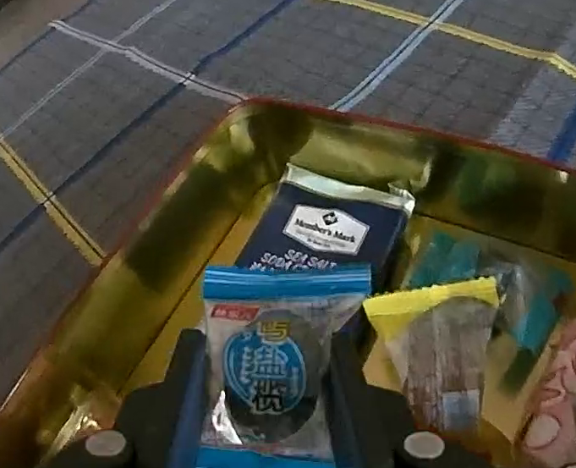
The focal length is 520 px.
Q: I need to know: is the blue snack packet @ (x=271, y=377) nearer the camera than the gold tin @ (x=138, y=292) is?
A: yes
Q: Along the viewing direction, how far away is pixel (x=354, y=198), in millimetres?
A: about 195mm
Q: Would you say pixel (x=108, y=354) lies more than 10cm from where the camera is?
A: yes
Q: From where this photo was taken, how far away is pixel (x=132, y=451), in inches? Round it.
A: about 3in
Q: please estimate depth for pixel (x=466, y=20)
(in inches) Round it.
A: about 11in
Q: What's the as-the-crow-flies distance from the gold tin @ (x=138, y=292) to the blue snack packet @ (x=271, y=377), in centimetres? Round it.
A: about 8cm
